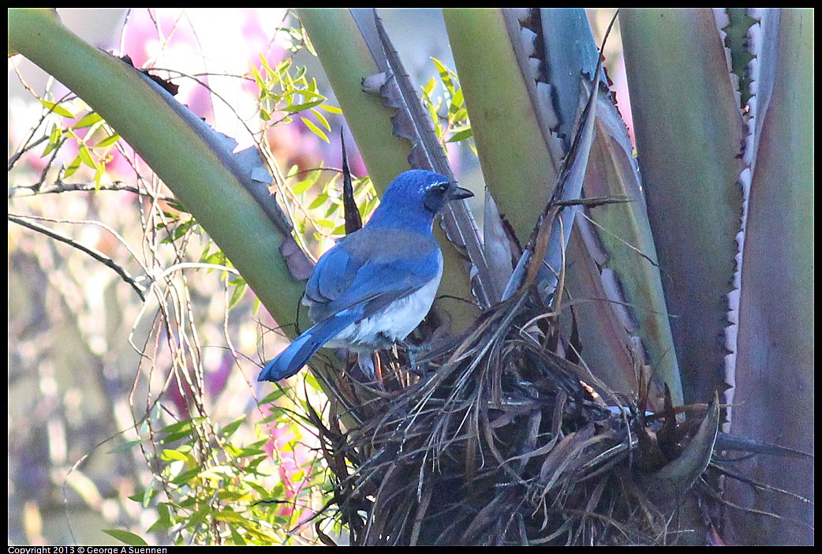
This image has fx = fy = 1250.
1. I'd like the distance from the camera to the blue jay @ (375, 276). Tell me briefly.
Around 1.152 m.
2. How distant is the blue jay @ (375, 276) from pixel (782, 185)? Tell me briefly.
About 0.368 m.
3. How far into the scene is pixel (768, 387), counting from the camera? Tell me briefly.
Maybe 1.012 m.
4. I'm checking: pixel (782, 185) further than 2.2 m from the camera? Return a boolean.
False
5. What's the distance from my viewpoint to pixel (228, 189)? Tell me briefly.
Approximately 1.051 m.
